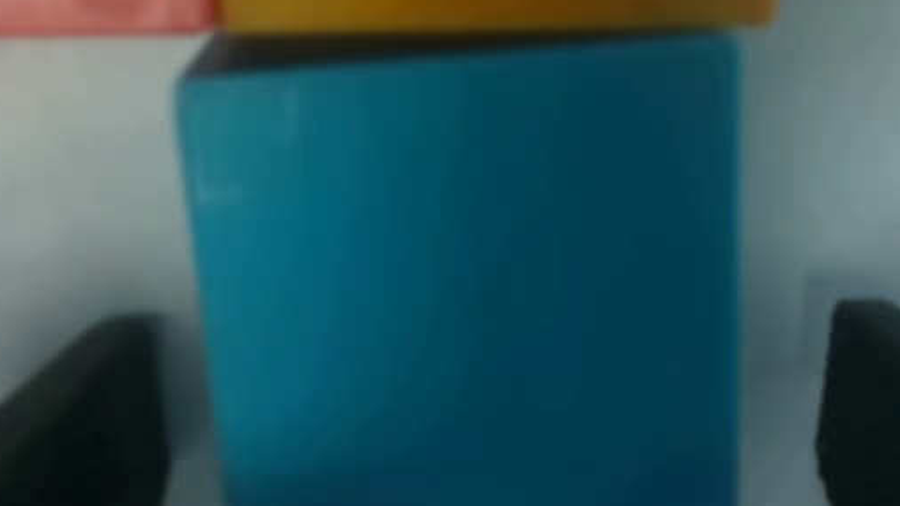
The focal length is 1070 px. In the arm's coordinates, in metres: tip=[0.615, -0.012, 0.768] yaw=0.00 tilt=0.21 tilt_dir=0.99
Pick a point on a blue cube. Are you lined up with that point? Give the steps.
Blue cube: pixel (467, 269)
Going straight down, the gripper lands at: (466, 361)
Gap right in the image ≈ -0.004 m
Gap up in the image ≈ 0.020 m
Image right, in the arm's axes = (cos(yaw), sin(yaw)) = (cos(0.00), sin(0.00)) = (1.000, 0.000)
Image up, in the arm's axes = (-sin(yaw), cos(yaw)) = (0.000, 1.000)
Move = gap right × image right + gap up × image up = -0.004 × (1.000, 0.000) + 0.020 × (0.000, 1.000) = (-0.004, 0.020) m
Goal = tip + move = (0.615, -0.012) + (-0.004, 0.020) = (0.611, 0.008) m
Length of the move = √((-0.004)² + 0.020²) = 0.02040 m
Lined up (within 0.02 m)? 0.02040 ≥ 0.02, so no
